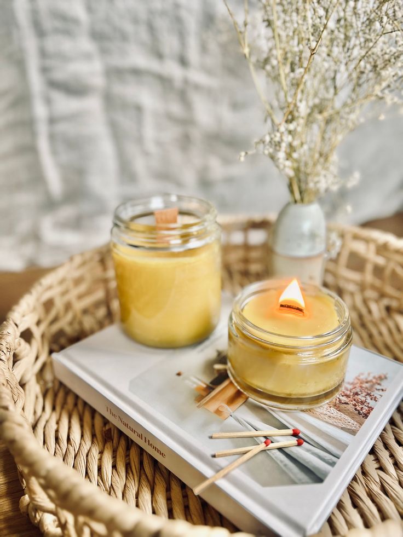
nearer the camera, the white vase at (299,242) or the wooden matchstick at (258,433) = The wooden matchstick
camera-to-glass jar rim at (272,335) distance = 36.3 centimeters
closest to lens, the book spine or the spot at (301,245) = The book spine
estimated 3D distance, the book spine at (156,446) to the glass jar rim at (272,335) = 9.1 centimeters
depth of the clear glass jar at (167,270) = 40.6 centimeters
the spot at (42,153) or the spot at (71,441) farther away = The spot at (42,153)
